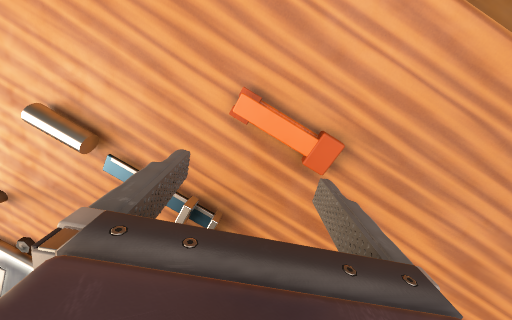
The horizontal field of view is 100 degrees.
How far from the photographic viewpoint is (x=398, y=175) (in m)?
0.267

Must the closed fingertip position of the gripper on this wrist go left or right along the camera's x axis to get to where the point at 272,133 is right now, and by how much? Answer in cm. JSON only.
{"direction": "right", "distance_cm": 2.1}

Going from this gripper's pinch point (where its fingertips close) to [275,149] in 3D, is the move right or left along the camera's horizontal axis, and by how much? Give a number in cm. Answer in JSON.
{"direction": "right", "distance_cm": 2.7}

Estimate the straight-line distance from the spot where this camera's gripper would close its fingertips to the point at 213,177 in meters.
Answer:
0.126

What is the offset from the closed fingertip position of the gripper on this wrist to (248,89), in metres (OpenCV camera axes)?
(-0.007, -0.095, 0.061)

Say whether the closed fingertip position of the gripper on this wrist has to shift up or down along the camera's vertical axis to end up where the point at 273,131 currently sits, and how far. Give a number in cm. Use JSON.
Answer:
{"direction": "up", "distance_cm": 4.8}

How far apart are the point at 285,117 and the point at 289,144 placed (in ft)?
0.105

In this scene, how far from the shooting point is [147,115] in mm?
281

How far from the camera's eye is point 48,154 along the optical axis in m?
0.317

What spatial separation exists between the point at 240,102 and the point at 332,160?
0.410ft

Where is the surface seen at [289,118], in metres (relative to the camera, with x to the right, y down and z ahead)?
(0.039, -0.049, 0.255)

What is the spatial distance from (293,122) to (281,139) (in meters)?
0.025

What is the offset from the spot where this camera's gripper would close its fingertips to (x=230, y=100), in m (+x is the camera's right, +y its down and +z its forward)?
(-0.029, -0.087, 0.078)

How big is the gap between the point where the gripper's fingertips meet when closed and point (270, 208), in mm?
130

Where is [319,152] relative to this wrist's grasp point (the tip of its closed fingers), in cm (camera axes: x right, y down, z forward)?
(7.5, -2.4, 6.5)

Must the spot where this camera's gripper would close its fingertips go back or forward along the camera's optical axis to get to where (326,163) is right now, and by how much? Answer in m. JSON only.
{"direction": "forward", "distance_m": 0.068}

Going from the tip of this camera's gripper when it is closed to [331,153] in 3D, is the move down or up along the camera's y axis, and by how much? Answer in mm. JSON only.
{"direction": "up", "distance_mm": 22}

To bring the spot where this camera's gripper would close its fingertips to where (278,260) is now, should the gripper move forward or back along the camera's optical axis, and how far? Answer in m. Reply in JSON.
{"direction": "back", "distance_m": 0.119}

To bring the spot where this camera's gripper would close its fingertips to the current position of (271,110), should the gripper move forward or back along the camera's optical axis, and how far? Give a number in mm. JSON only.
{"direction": "forward", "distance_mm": 61}

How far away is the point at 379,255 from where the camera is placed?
0.099m
